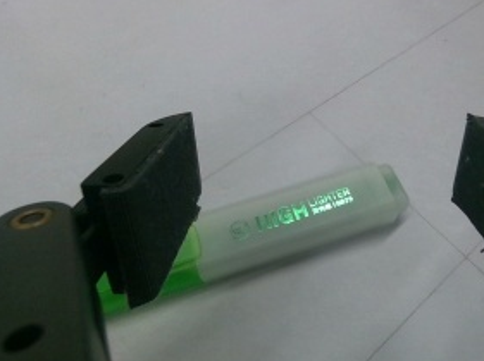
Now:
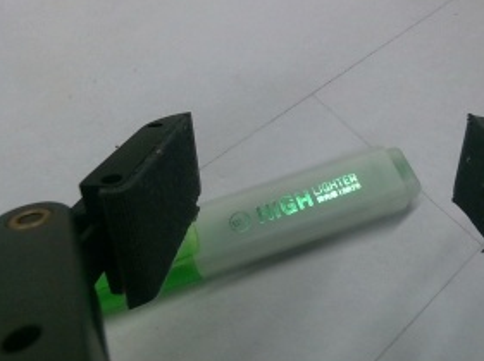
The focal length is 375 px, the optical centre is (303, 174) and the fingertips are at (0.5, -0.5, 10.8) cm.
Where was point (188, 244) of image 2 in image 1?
[190, 249]
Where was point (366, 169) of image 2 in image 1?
[358, 183]
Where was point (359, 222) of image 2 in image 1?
[351, 233]
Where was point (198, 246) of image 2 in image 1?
[200, 252]
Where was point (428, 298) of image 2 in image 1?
[415, 305]
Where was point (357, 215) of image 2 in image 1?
[349, 226]
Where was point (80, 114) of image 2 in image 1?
[89, 125]
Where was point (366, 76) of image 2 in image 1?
[360, 96]
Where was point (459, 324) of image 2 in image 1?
[443, 330]
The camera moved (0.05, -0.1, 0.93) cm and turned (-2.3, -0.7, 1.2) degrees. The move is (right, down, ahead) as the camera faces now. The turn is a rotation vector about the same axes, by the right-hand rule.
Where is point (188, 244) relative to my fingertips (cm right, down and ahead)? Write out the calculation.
In image 1: (190, 249)
Lens distortion: small
Corrected for the turn = (190, 249) rotated by (2.3, 0.7, -1.2) degrees = (197, 235)
Shift in x = 197 - 188 = 9 px, too small to triangulate
Depth by eye: about 11.9 cm
Right of the camera = (x - centre x) * depth / focal length = (188 - 303) * 11.9 / 375 = -3.6 cm
Down from the camera = (y - centre y) * depth / focal length = (244 - 174) * 11.9 / 375 = 2.2 cm
From the fingertips = (right, down, depth) - fingertips = (-3.6, 2.2, 11.9) - (0.5, -0.5, 10.8) = (-4.1, 2.7, 1.1) cm
Between the fingers? no
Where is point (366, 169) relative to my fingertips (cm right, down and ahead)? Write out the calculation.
In image 1: (358, 183)
Lens distortion: small
Corrected for the turn = (358, 183) rotated by (2.3, 0.7, -1.2) degrees = (363, 167)
Shift in x = 363 - 366 = -3 px, too small to triangulate
Depth by eye: about 13.2 cm
Right of the camera = (x - centre x) * depth / focal length = (366 - 303) * 13.2 / 375 = 2.2 cm
Down from the camera = (y - centre y) * depth / focal length = (169 - 174) * 13.2 / 375 = -0.2 cm
From the fingertips = (right, down, depth) - fingertips = (2.2, -0.2, 13.2) - (0.5, -0.5, 10.8) = (1.7, 0.3, 2.4) cm
Between the fingers? no
